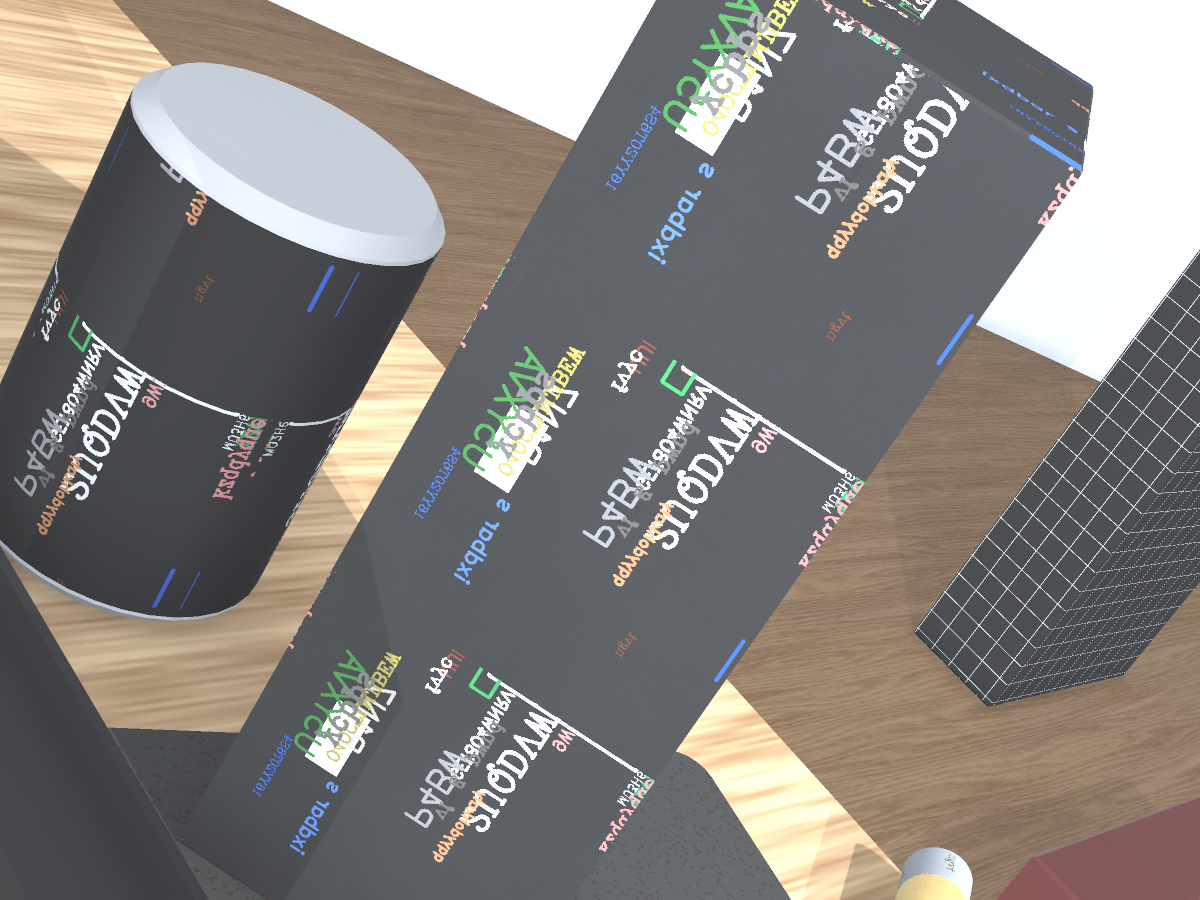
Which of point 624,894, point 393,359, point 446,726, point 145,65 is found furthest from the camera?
point 145,65

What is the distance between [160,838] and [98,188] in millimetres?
139

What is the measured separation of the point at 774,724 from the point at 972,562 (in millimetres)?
504

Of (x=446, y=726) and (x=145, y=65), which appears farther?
(x=145, y=65)

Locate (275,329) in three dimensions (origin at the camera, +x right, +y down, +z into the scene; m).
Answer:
(-0.068, -0.025, 0.409)

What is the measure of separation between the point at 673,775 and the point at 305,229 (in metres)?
0.184

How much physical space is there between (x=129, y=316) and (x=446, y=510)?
0.325 feet

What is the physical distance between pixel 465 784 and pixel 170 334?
0.115 meters

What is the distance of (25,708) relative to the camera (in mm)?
399

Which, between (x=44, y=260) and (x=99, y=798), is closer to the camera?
(x=99, y=798)

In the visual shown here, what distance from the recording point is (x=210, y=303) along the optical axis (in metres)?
0.404

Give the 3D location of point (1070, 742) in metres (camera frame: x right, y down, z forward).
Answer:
(0.680, 0.423, 2.832)

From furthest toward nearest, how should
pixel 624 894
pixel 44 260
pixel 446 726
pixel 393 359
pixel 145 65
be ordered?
pixel 145 65 → pixel 393 359 → pixel 44 260 → pixel 624 894 → pixel 446 726

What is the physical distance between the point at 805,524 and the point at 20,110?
0.388 m

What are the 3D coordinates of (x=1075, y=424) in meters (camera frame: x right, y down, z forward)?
(0.653, -0.035, 2.692)

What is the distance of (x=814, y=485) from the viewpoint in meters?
0.334

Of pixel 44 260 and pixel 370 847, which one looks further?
pixel 44 260

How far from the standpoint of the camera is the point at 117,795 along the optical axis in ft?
1.260

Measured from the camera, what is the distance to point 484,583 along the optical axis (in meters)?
0.356

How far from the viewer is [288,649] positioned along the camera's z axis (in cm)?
37.2

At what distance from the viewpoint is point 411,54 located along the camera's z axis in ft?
12.345

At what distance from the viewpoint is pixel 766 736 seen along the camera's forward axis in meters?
0.549

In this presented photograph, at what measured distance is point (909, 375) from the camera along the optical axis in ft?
1.059
